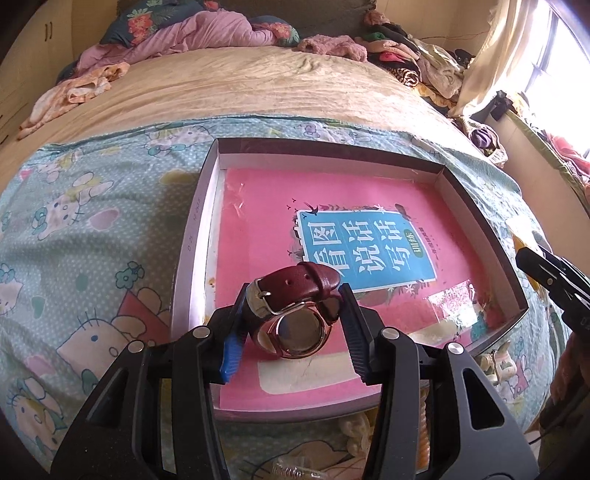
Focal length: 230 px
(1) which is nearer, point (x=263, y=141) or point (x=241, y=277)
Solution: point (x=241, y=277)
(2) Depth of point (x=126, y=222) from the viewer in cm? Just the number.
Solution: 16.1
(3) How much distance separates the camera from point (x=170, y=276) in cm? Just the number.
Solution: 14.7
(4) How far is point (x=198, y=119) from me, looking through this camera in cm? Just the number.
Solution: 28.7
